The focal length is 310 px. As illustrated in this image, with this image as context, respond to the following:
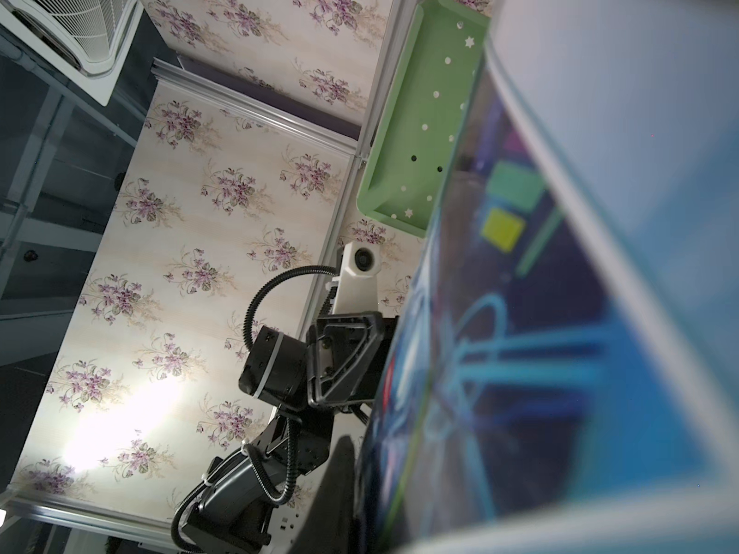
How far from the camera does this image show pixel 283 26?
623mm

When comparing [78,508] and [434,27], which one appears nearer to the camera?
[434,27]

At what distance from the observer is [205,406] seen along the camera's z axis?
816 millimetres

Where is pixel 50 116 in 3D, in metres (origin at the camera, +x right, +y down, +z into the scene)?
(-2.222, -1.049, 2.118)

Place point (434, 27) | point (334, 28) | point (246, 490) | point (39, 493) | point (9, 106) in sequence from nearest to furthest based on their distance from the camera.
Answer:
point (434, 27), point (246, 490), point (334, 28), point (39, 493), point (9, 106)

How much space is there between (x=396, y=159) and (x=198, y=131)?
0.744 meters

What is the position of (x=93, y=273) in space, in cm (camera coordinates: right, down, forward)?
(-70.2, -0.9, 77.6)

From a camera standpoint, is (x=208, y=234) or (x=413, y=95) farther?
(x=208, y=234)

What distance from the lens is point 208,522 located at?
17.53 inches

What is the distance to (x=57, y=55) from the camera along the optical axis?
1.668 m

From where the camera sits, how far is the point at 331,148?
0.875 metres

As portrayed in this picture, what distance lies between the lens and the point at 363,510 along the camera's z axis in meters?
0.067

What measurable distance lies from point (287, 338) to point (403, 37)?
0.428 m

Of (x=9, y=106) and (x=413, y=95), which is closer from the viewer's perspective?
(x=413, y=95)

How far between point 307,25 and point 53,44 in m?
2.030

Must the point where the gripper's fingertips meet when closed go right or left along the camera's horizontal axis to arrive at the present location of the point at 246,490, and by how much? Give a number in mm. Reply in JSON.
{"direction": "left", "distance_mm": 167}

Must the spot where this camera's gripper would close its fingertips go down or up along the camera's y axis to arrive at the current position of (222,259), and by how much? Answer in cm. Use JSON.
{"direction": "up", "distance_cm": 9.5}

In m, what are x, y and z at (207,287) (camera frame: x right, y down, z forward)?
(-0.435, 0.026, 0.826)

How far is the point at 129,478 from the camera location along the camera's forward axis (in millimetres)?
776

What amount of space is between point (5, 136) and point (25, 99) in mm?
263

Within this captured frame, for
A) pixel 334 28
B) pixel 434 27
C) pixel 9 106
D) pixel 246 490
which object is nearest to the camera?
pixel 434 27

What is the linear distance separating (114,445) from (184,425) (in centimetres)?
16.6

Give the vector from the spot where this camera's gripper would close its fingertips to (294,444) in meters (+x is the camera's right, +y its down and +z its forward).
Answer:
(-0.082, 0.126, 0.253)

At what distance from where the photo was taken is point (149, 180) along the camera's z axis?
0.805 metres

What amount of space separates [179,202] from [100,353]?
408 mm

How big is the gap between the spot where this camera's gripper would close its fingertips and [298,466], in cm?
32.4

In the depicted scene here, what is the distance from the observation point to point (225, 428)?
822mm
